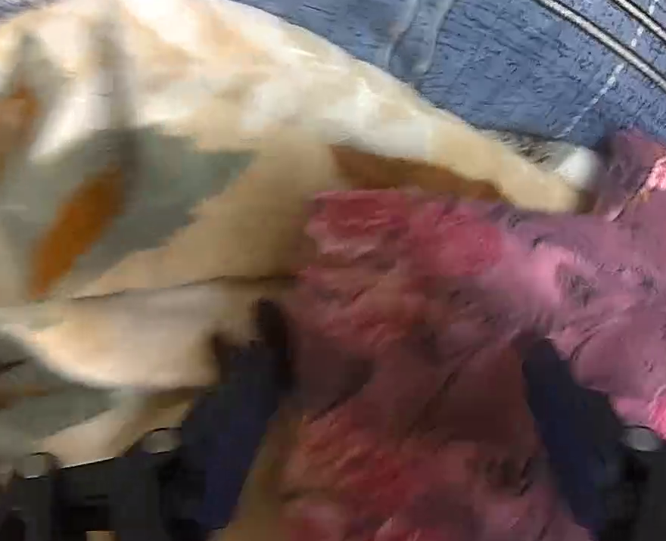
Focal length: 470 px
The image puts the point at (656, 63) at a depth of 14 centimetres.
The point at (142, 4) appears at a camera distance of 13 centimetres.
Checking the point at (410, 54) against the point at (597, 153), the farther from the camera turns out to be the point at (597, 153).
